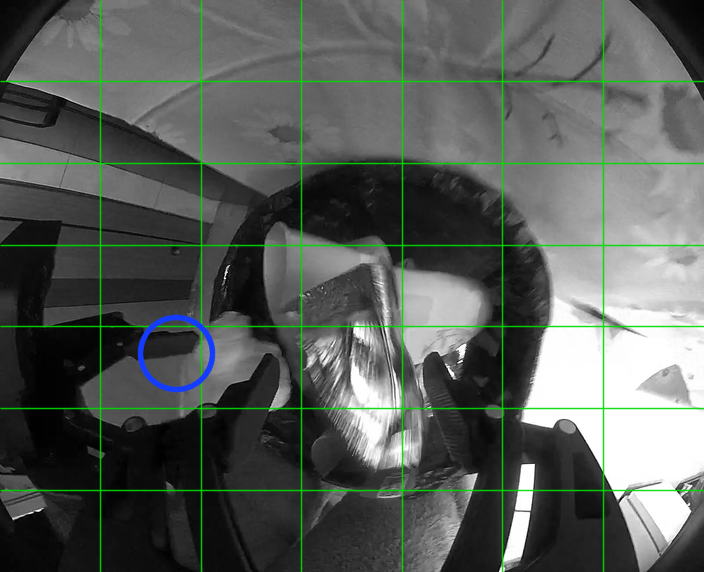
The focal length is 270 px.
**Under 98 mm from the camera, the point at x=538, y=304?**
No

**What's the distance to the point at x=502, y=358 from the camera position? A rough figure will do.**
~168 mm

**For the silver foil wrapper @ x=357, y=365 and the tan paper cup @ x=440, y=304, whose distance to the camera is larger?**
The tan paper cup

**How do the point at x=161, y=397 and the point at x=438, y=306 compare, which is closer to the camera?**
The point at x=438, y=306

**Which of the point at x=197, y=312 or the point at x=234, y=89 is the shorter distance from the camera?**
The point at x=234, y=89

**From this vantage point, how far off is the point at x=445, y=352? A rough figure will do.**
~192 mm

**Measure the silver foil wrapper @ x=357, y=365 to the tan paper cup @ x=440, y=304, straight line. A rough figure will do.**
~93 mm

